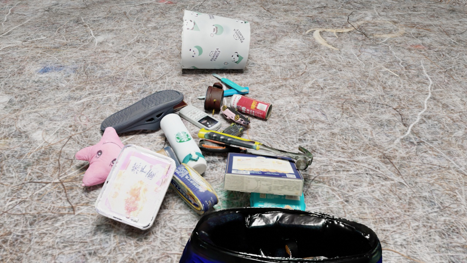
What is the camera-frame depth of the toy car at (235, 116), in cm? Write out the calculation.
Edge pixels: (220, 109), (250, 122)
True span across the line of sight ≈ 10.3 cm
Apparent span = sqrt((250 - 220)^2 + (122 - 109)^2) = 33 px
Focal length ≈ 330 px
Distance = focal length * true span / apparent span = 330 * 10.3 / 33 = 103.0 cm
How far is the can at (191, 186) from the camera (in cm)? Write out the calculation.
Edge pixels: (175, 169), (212, 207)
True span across the line of sight ≈ 13.0 cm
Apparent span = sqrt((212 - 175)^2 + (207 - 169)^2) = 53 px
Distance = focal length * true span / apparent span = 330 * 13.0 / 53 = 80.9 cm
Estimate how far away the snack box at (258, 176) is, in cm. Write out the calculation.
Edge pixels: (224, 171), (303, 178)
True span across the line of sight ≈ 19.7 cm
Apparent span = sqrt((303 - 224)^2 + (178 - 171)^2) = 79 px
Distance = focal length * true span / apparent span = 330 * 19.7 / 79 = 82.3 cm
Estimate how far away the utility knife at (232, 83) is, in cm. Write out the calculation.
Edge pixels: (211, 74), (248, 90)
True span across the line of sight ≈ 15.0 cm
Apparent span = sqrt((248 - 211)^2 + (90 - 74)^2) = 40 px
Distance = focal length * true span / apparent span = 330 * 15.0 / 40 = 123.8 cm
